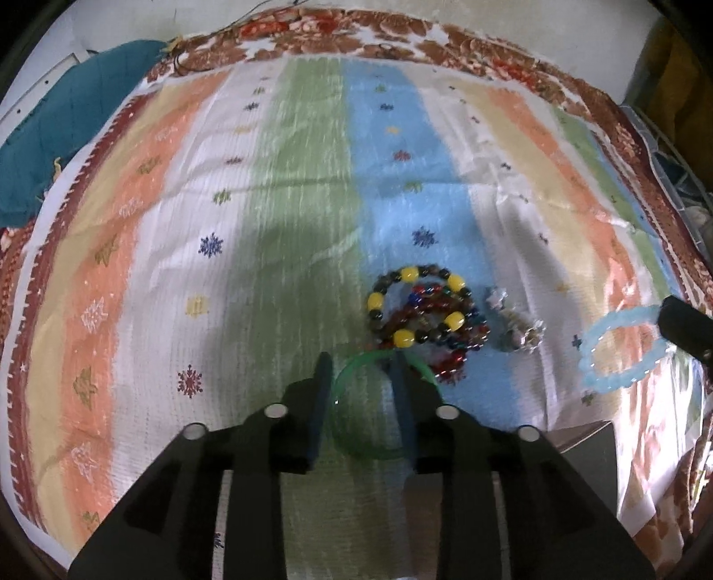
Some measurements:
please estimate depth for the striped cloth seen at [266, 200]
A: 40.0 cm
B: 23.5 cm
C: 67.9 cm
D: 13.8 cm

B

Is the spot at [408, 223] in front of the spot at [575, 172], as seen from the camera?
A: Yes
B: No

A

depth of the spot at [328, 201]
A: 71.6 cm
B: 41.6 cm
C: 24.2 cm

C

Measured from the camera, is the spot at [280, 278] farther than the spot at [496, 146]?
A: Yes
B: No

B

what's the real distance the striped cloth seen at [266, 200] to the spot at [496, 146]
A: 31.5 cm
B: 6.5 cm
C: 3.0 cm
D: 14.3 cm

A

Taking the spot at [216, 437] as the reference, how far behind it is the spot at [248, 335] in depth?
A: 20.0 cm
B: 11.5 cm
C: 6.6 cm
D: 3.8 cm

B

